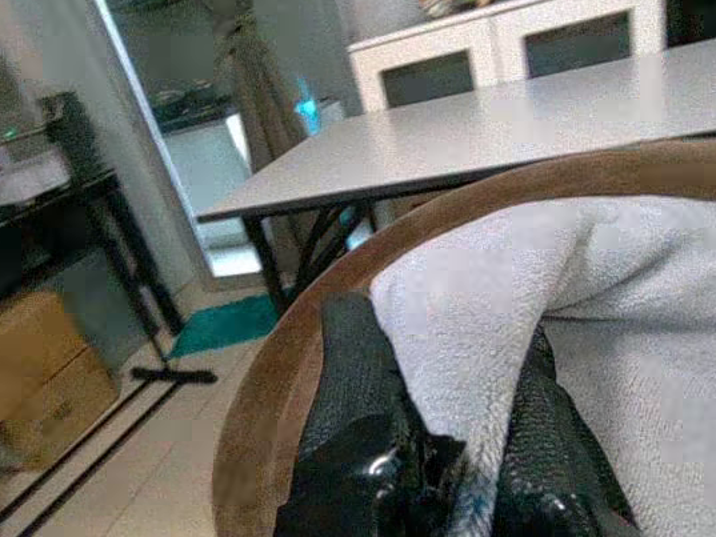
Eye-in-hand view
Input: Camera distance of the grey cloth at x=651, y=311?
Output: approximately 92 mm
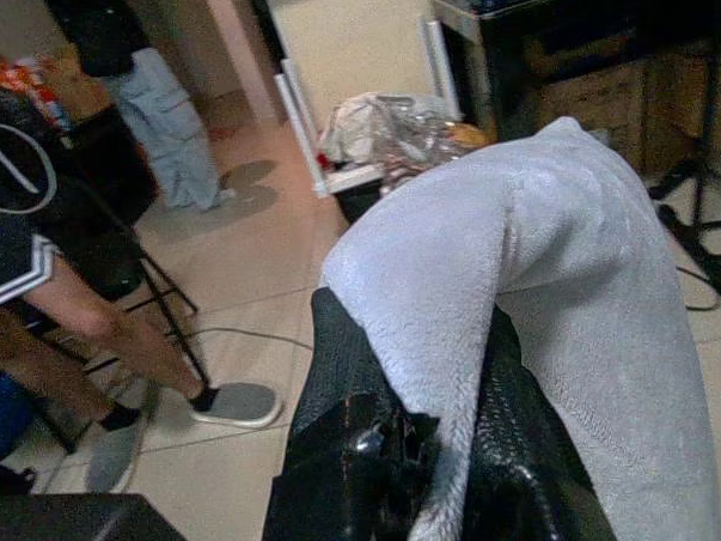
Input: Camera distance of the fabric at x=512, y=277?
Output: approximately 84 mm
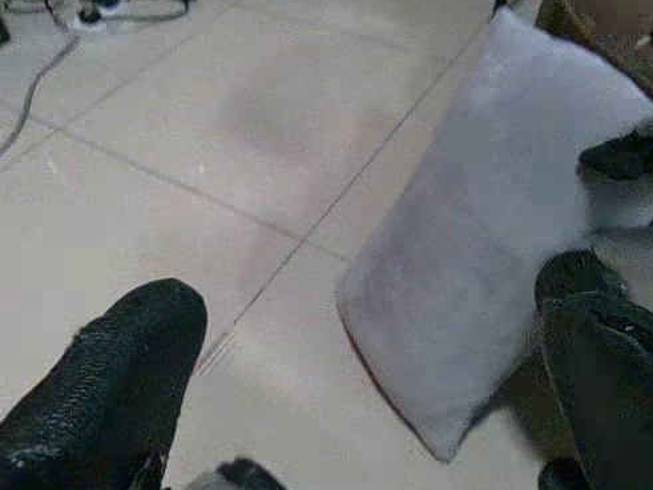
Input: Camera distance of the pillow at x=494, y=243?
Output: approximately 487 mm
